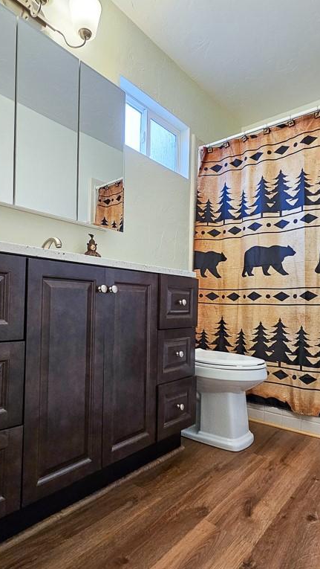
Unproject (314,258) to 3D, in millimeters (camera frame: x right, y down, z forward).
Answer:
(888, -142, 2051)

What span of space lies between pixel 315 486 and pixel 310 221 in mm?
1387

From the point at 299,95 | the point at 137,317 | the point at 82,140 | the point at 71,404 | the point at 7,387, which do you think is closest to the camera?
the point at 7,387

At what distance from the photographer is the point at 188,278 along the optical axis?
1665 mm

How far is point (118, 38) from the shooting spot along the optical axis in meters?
1.91

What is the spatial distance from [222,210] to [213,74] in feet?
2.86

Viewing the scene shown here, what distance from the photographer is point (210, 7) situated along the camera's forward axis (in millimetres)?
1906

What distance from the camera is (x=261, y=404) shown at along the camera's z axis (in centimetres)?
219

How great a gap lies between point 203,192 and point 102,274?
1.51m

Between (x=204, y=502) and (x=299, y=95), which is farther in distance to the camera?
(x=299, y=95)

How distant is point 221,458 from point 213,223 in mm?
1507

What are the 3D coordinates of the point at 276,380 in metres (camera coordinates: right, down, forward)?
(0.71, 0.59, 2.11)

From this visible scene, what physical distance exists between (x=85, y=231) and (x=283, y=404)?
1.54 metres

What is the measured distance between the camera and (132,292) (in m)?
1.35

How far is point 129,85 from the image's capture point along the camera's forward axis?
1991 mm

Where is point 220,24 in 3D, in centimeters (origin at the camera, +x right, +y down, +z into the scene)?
(33, -141, 201)

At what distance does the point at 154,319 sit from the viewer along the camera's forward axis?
1.44 metres

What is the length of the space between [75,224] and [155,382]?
2.71 ft

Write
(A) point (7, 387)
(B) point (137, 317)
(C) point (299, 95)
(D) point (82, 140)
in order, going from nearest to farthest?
(A) point (7, 387) < (B) point (137, 317) < (D) point (82, 140) < (C) point (299, 95)

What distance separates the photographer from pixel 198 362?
5.75 ft

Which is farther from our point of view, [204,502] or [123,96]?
[123,96]

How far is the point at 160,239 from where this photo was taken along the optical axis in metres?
2.18

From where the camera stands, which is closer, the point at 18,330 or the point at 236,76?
the point at 18,330
